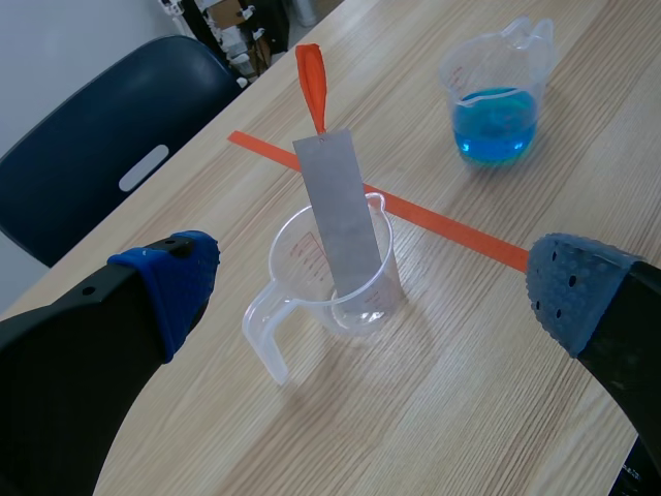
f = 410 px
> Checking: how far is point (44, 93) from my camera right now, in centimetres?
106.5 centimetres
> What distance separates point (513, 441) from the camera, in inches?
10.3 inches
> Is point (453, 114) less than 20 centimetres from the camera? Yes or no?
no
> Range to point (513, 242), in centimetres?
34.3 centimetres
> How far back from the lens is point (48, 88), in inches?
42.3 inches
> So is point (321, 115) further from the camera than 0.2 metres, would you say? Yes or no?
yes
